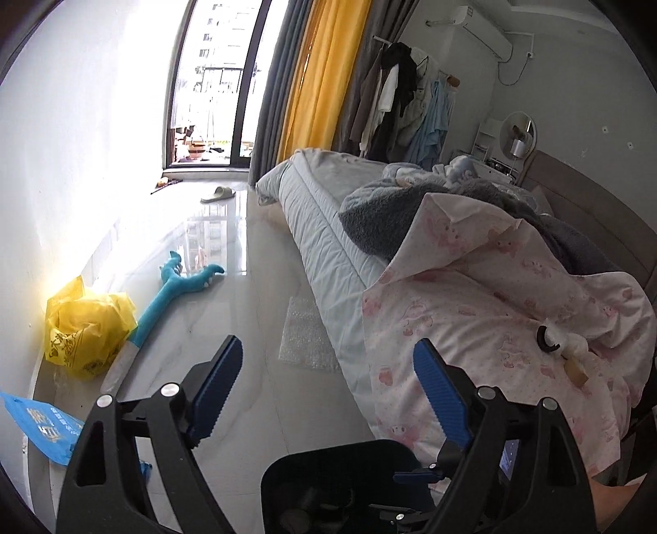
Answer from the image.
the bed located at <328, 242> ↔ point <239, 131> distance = 174.4 centimetres
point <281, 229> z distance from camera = 132.7 centimetres
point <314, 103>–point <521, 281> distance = 172.4 centimetres
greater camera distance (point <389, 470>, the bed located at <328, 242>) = the bed located at <328, 242>
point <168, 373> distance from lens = 55.5 centimetres
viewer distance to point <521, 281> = 34.7 centimetres
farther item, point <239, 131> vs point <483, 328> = point <239, 131>
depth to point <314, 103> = 149.9 centimetres
